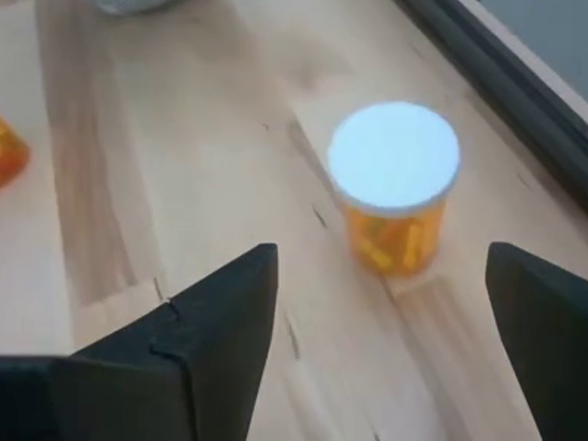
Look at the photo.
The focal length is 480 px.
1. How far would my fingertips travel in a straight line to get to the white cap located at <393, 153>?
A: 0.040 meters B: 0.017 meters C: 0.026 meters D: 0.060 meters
D
